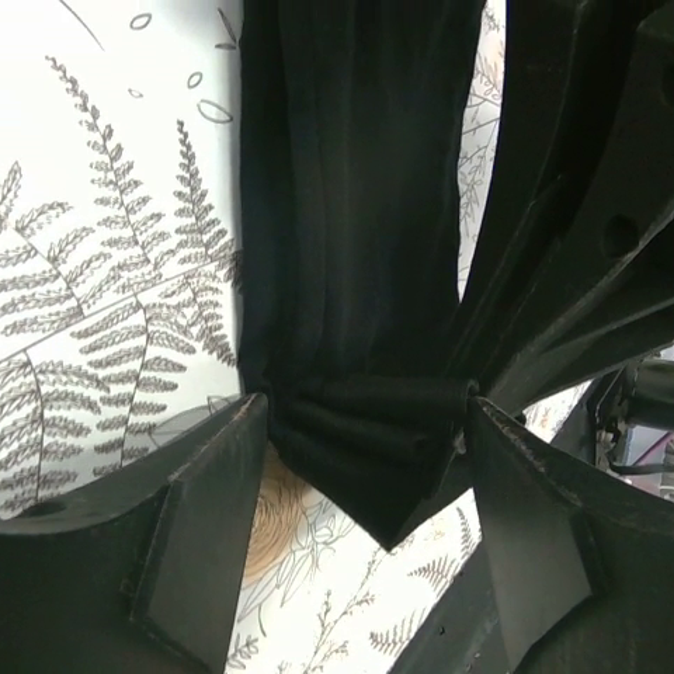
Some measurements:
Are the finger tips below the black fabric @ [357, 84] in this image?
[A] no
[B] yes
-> [B]
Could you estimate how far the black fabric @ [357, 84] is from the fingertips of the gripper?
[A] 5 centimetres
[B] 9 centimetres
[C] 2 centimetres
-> [B]
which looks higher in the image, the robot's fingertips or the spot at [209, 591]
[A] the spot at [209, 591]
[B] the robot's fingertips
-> [B]
